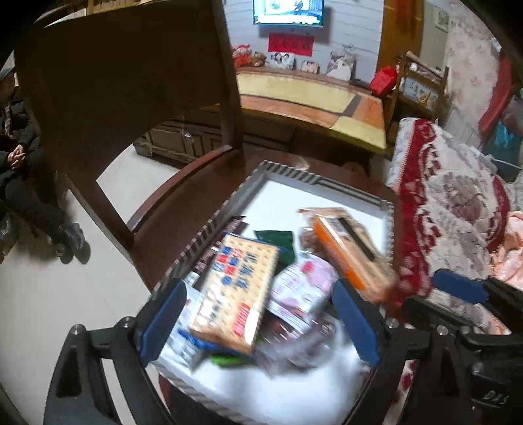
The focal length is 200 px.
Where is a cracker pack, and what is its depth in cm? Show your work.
Location: (235, 290)
Opposite edges: (203, 282), (266, 302)
Size in the image = sqrt((266 - 203)^2 + (302 - 282)^2) = 66 px
Physical size: about 5.9 cm
Depth = focal length * physical size / size in the image = 200 * 5.9 / 66 = 17.9 cm
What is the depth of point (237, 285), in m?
0.17
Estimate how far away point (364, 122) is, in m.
0.55
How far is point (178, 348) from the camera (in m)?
0.16
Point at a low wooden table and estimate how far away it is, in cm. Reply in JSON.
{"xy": [310, 98], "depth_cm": 68.3}
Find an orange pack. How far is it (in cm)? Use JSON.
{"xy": [352, 252], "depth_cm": 16.7}
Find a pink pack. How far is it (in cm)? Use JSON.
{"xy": [304, 287], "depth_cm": 17.0}
